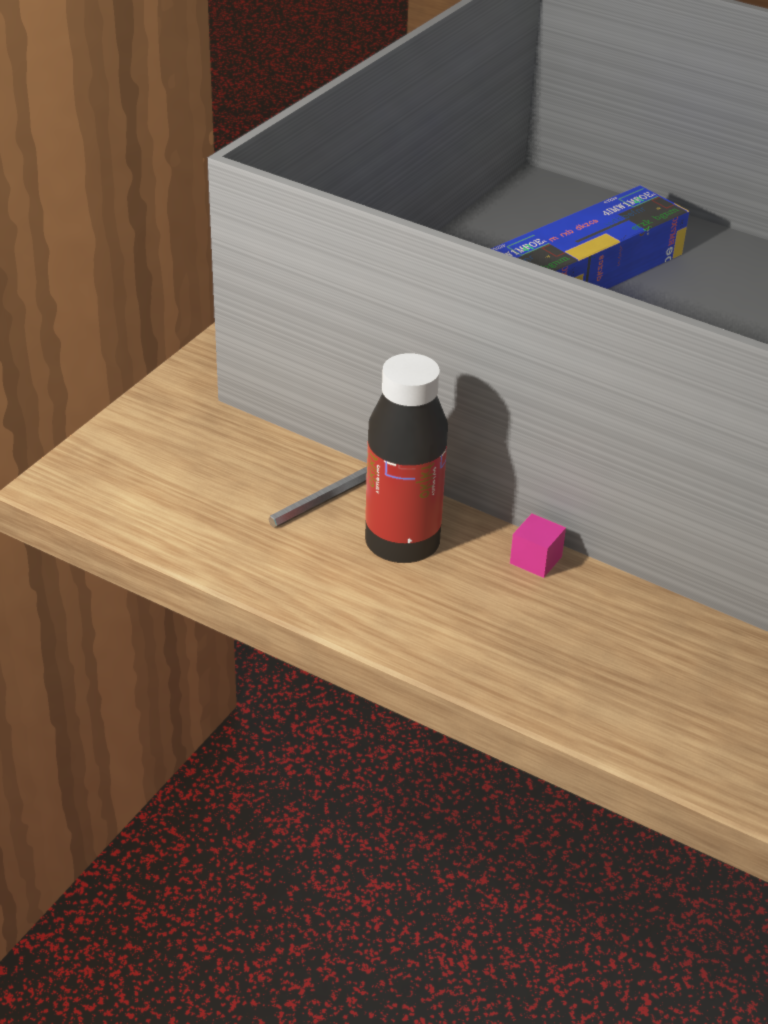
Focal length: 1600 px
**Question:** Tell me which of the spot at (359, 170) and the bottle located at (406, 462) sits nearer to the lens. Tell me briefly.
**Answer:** The bottle located at (406, 462), it seems.

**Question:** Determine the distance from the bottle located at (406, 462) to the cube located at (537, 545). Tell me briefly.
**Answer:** Straight line: 91 millimetres.

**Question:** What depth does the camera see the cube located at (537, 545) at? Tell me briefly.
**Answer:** Close to 886 millimetres.

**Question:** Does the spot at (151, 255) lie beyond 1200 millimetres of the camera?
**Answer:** Yes

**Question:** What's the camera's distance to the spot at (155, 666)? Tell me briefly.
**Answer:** Estimated at 1852 millimetres.

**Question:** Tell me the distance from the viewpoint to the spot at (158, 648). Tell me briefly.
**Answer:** Around 1843 millimetres.

